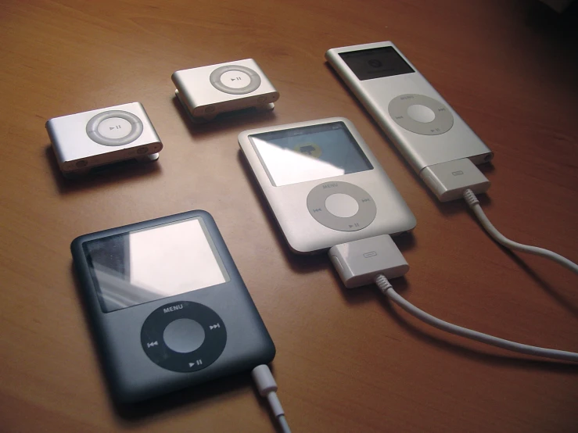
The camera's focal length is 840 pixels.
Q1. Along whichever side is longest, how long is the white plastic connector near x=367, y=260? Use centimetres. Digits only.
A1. 2.6

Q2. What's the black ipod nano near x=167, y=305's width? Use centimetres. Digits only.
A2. 5.7

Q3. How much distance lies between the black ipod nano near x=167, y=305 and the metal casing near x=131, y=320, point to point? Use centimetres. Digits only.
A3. 1.3

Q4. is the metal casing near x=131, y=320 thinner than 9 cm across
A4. Yes

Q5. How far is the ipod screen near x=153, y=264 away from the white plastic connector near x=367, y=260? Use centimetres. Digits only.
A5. 7.8

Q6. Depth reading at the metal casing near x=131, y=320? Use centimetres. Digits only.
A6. 27.8

